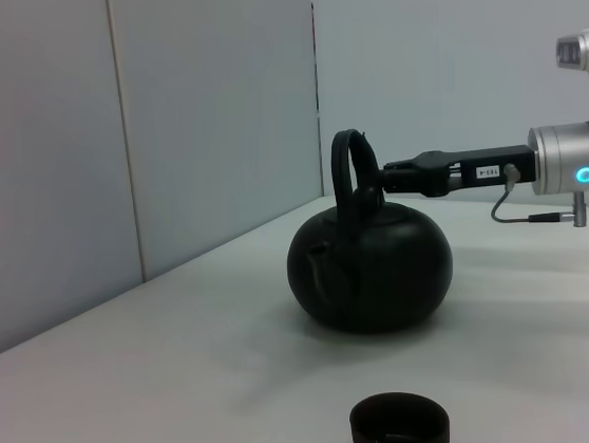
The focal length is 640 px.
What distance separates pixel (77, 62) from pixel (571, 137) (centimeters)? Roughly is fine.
42 centimeters
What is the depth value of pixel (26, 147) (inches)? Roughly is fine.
21 inches
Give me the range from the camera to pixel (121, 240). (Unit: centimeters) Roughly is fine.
64 centimeters
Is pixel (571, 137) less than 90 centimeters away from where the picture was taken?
yes
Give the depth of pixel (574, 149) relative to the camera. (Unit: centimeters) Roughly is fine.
48 centimeters
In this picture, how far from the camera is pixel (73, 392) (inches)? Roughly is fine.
18 inches
